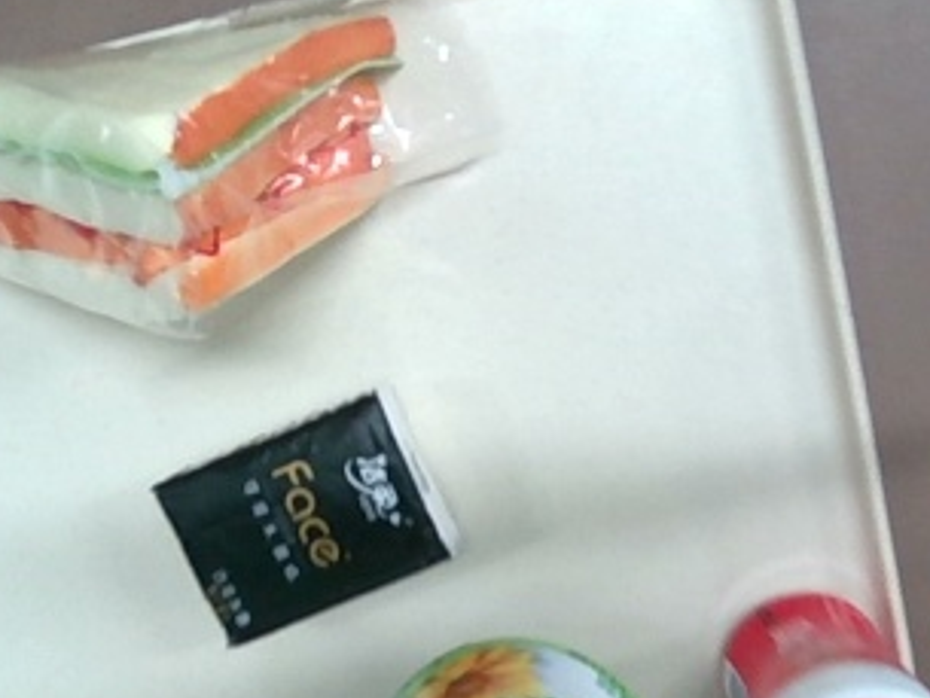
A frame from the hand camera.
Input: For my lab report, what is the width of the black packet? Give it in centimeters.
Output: 7.3 centimetres.
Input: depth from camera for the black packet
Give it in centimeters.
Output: 33.8 centimetres.
